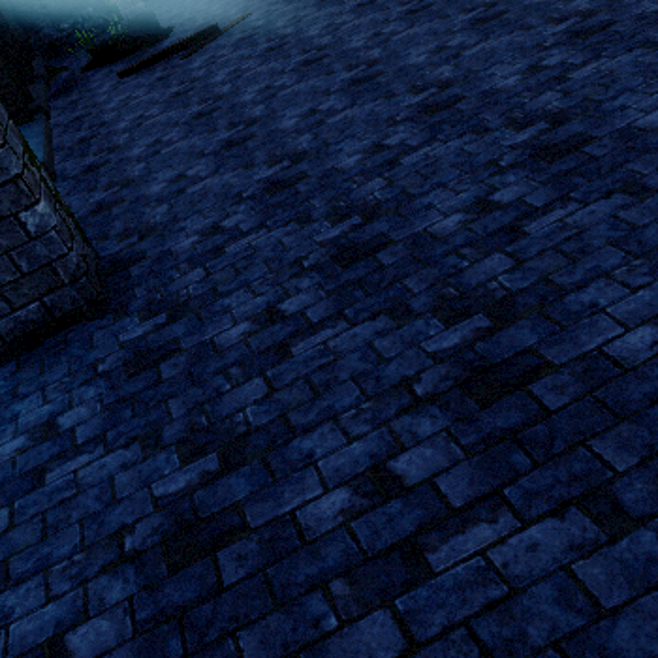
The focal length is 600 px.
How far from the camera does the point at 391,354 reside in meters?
3.07

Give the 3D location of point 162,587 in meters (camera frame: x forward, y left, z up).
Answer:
(2.36, 0.69, -1.07)

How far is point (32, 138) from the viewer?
21.9 ft

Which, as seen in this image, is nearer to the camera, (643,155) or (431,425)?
(431,425)

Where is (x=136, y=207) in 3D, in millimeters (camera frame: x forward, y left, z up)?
(5791, 1878, 1154)

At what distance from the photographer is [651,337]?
105 inches

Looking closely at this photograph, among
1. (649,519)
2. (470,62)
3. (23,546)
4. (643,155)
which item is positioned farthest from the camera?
(470,62)

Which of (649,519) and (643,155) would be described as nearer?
(649,519)

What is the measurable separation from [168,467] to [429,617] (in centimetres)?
149

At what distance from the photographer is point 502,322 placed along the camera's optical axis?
119 inches

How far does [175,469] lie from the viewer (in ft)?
9.43

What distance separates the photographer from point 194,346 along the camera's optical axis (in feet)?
12.0

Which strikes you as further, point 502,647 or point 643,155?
point 643,155

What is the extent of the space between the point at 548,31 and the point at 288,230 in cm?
339

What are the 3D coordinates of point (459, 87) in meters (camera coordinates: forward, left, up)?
(5.54, -1.12, 2.09)

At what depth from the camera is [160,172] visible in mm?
6369

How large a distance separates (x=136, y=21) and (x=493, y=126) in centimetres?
1087

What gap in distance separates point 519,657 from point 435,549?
450mm

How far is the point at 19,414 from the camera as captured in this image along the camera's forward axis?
3.65m

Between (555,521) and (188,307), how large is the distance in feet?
8.89

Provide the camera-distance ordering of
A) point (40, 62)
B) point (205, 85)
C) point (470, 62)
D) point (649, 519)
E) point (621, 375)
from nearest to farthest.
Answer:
point (649, 519) → point (621, 375) → point (470, 62) → point (205, 85) → point (40, 62)

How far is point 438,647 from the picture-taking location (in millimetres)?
1902

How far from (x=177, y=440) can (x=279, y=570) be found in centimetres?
102
